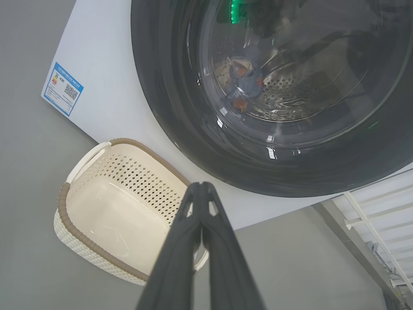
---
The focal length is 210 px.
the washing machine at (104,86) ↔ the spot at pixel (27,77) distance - 9.3 inches
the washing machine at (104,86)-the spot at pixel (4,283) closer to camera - The spot at pixel (4,283)
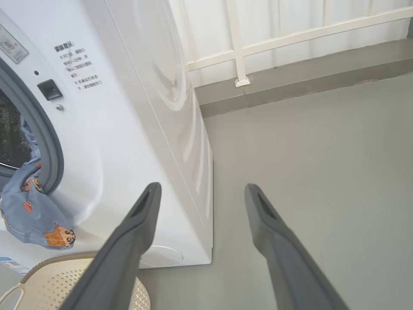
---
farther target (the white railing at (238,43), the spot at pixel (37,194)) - The white railing at (238,43)
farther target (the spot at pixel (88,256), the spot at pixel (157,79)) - The spot at pixel (88,256)
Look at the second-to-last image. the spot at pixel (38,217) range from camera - 14.7 inches
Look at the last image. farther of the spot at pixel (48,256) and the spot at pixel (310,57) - The spot at pixel (310,57)
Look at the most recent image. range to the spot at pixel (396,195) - 18.8 inches
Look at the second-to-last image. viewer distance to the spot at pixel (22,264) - 12.8 inches
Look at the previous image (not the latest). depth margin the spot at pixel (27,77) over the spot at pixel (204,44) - 5.8 inches
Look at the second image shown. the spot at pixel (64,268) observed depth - 17.5 inches
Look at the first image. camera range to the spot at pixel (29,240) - 13.7 inches
